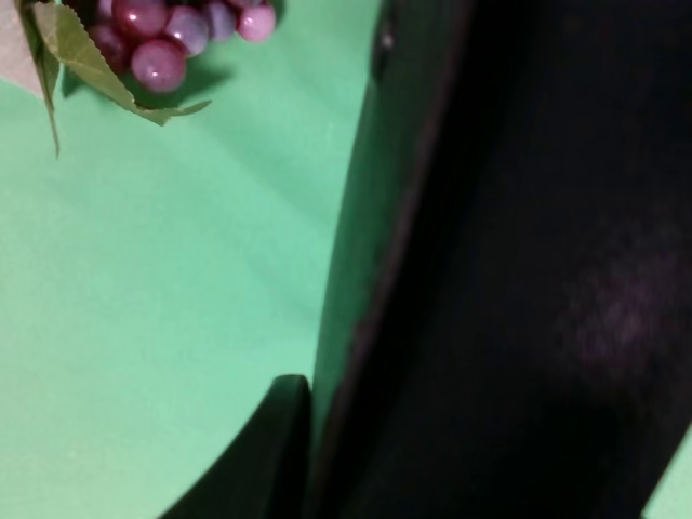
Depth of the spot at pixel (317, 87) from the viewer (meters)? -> about 0.294 meters
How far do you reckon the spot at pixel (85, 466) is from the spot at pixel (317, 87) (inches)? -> about 9.0 inches
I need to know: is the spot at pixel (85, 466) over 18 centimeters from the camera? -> yep
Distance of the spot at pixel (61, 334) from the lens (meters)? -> about 0.333 meters
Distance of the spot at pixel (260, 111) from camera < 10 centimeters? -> nope
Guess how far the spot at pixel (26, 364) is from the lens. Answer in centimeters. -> about 33.9 centimeters
